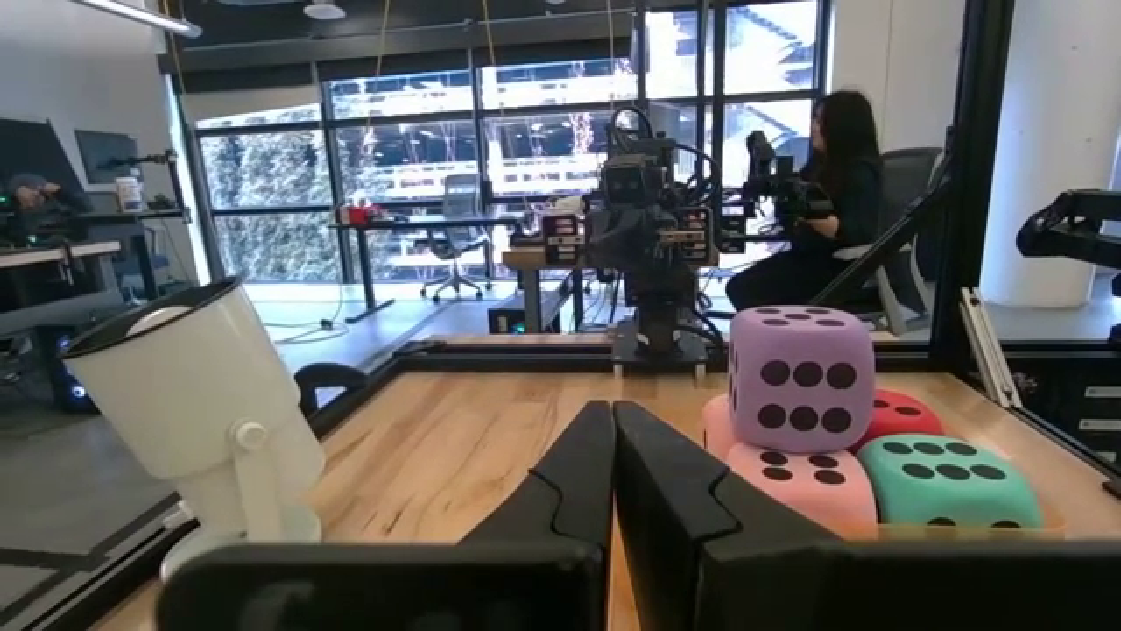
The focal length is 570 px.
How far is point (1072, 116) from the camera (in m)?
1.963
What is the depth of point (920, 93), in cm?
356.1
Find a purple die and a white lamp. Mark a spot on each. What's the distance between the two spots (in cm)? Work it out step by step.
Purple die: at (799, 356), depth ≈ 34.6 cm
White lamp: at (181, 370), depth ≈ 33.4 cm
Gap in the image plane ≈ 37.2 cm
Depth gap = 34.6 - 33.4 = 1.2 cm
Total distance = √(gap in the image plane² + depth gap²) = √(37.2² + 1.2²) = 37.2 cm
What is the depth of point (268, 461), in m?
0.370
